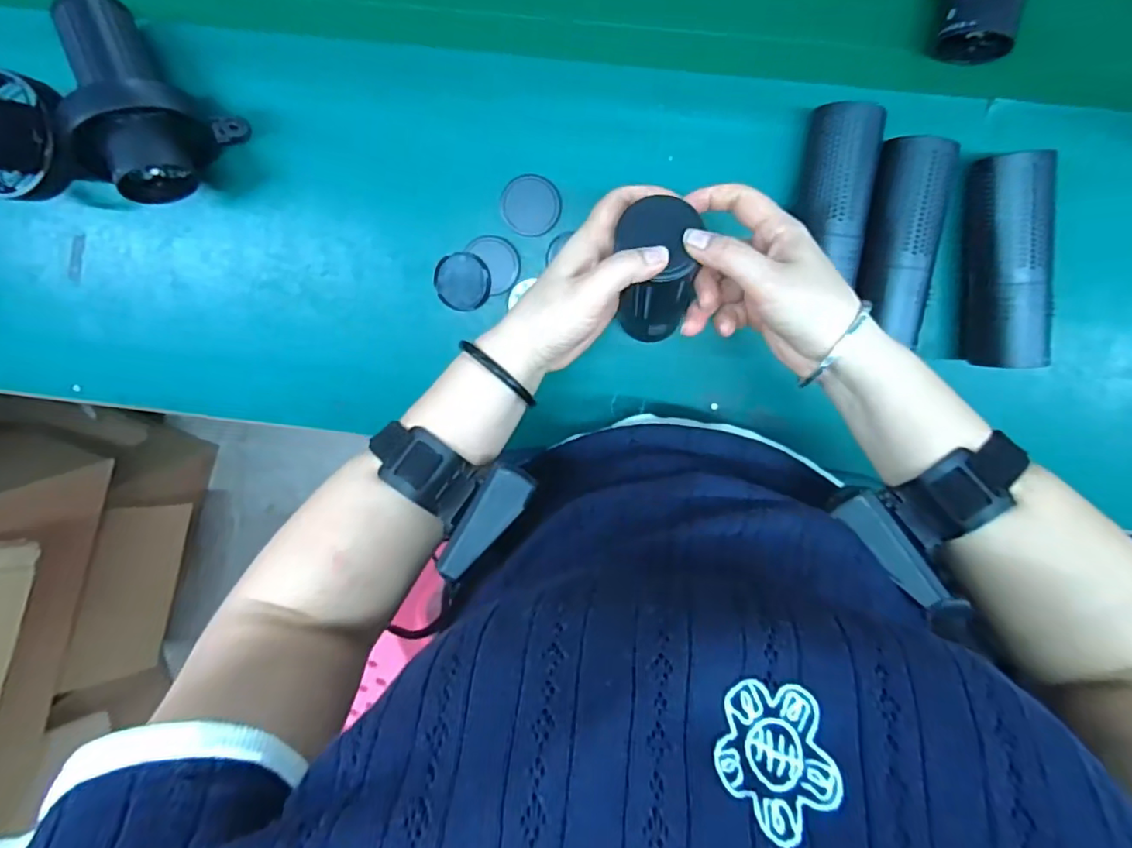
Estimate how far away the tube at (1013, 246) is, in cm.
46.2
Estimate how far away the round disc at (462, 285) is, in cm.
51.0
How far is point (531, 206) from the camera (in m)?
0.501
